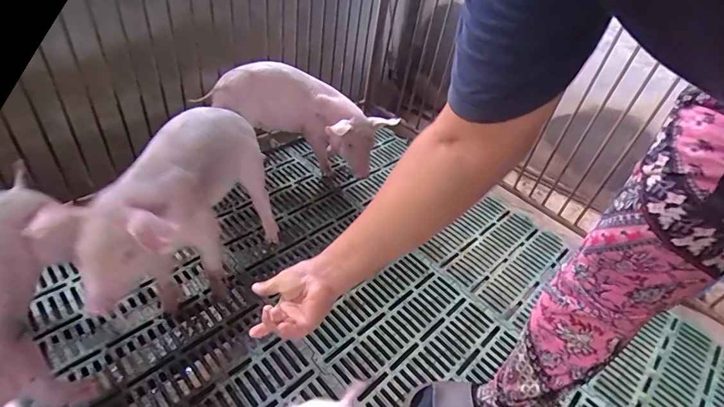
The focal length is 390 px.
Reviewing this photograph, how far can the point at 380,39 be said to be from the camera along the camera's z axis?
1.43 metres

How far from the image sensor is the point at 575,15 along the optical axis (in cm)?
24.5

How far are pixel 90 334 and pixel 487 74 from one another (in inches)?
37.68

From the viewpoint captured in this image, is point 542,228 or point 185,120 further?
point 542,228

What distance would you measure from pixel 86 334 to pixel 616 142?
1056 mm

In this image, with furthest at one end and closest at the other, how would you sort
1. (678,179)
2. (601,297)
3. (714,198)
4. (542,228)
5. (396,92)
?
(396,92) → (542,228) → (601,297) → (678,179) → (714,198)

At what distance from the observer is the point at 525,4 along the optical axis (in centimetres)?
22.6

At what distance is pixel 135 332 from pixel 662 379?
3.836ft

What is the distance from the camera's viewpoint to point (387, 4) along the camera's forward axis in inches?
51.26

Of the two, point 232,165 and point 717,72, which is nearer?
point 717,72

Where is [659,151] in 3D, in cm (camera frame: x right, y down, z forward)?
(33.5, -5.8, 43.5)

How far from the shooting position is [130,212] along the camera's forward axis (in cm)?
63.9

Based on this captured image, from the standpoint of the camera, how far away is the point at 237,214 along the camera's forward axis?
113.3 centimetres

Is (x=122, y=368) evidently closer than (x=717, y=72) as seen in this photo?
No

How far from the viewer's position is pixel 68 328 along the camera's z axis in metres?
0.82

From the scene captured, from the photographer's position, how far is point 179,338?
0.88m

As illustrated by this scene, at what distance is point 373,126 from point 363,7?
461 mm

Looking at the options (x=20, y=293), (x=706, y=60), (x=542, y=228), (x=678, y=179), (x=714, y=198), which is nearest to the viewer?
(x=706, y=60)

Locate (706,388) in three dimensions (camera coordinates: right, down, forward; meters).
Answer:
(0.790, 0.425, 0.887)

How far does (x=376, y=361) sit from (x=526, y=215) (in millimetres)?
670

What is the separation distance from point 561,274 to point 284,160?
98.7 centimetres

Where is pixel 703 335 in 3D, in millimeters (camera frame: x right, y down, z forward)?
(855, 330, 967)

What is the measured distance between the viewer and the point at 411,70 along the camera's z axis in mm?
1368
